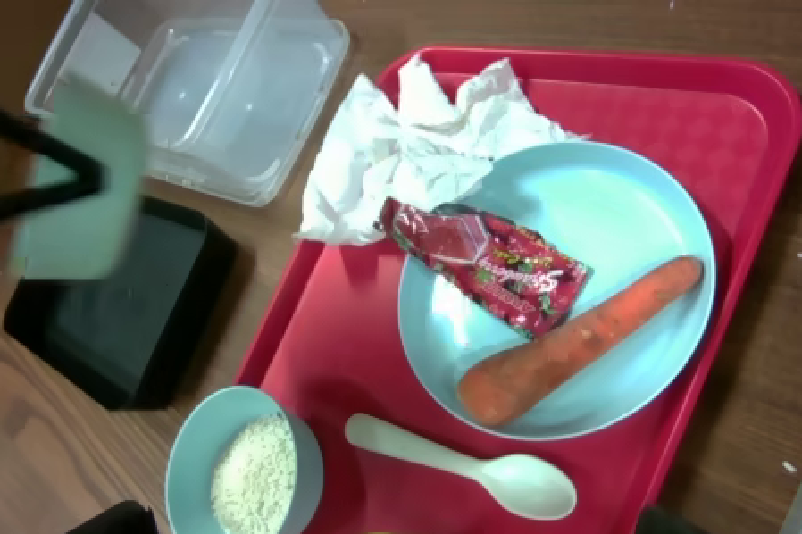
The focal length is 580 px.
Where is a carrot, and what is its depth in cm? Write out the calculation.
Pixel: (506, 384)
Edge pixels: (464, 408), (697, 283)
Size in pixels = sqrt((697 - 464)**2 + (408 - 283)**2) = 264 px
Real size ~ 13.8 cm
Distance = focal length * real size / size in pixels = 580 * 13.8 / 264 = 30.3 cm
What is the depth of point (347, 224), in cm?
42.7
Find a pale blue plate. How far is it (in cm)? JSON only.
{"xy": [604, 204], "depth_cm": 34.9}
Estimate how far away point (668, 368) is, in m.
0.295
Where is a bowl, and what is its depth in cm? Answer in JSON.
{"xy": [236, 404], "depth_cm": 41.6}
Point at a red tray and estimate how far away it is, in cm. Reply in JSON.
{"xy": [704, 113], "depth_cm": 33.9}
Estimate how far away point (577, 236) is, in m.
0.353
